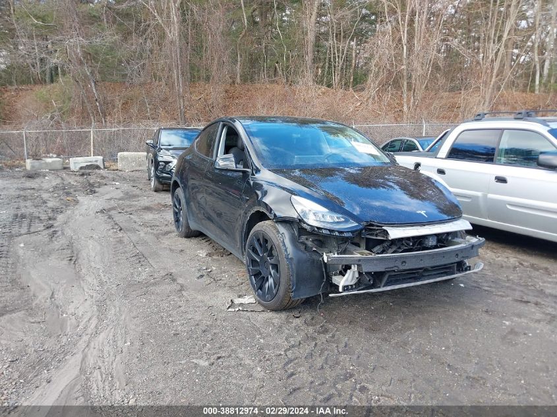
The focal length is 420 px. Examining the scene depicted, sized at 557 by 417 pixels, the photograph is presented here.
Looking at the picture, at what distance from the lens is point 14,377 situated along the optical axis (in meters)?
2.94

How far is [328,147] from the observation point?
4852mm

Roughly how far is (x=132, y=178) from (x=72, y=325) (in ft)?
36.7

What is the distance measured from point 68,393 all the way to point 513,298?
4.09m

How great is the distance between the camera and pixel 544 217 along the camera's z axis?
5.15 meters

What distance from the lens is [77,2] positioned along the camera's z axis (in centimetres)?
2258

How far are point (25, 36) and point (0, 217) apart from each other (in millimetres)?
23458

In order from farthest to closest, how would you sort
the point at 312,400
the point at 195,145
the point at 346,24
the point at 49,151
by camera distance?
the point at 346,24 → the point at 49,151 → the point at 195,145 → the point at 312,400

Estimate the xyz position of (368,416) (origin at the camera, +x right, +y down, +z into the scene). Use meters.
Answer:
(0.55, 1.27, 2.53)

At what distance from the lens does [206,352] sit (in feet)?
10.6

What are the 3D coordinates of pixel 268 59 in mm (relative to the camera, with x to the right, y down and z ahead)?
(-721, -10860, 30328)

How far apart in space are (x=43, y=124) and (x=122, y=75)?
7146 millimetres

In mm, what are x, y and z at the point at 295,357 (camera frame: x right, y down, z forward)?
(130, 1127, 3148)

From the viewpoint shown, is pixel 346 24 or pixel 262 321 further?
pixel 346 24

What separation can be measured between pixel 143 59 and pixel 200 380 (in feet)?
81.2

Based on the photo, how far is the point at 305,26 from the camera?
1022 inches

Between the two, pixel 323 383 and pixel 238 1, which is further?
pixel 238 1

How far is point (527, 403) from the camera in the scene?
2.63m

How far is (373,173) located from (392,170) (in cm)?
37

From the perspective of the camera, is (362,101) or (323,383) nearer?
(323,383)

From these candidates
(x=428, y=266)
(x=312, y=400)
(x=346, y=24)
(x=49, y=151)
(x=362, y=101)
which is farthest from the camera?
(x=346, y=24)

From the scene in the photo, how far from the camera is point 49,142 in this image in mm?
18109

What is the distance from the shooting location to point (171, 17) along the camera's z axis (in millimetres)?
21344
